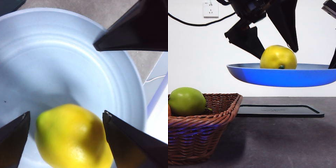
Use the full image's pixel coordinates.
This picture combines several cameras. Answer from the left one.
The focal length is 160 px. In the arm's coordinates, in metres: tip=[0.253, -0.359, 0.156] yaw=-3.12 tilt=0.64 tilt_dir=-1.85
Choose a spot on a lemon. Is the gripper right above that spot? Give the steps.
Lemon: at (73, 138)
Where the gripper would land: (67, 116)
Gap right in the image ≈ 0.004 m
Gap up in the image ≈ -0.017 m
Image right, in the arm's axes = (cos(yaw), sin(yaw)) = (cos(-3.12), sin(-3.12)) = (-1.000, -0.022)
Image up, in the arm's axes = (-sin(yaw), cos(yaw)) = (0.022, -1.000)
Move = gap right * image right + gap up * image up = 0.004 * (-1.000, -0.022) + (-0.017) * (0.022, -1.000) = (-0.004, 0.017) m
Target = tip + move = (0.253, -0.359) + (-0.004, 0.017) = (0.249, -0.342) m
Length of the move = sqrt((-0.004)^2 + 0.017^2) = 0.017 m
Lined up (within 0.02 m)? 0.017 < 0.02, so yes
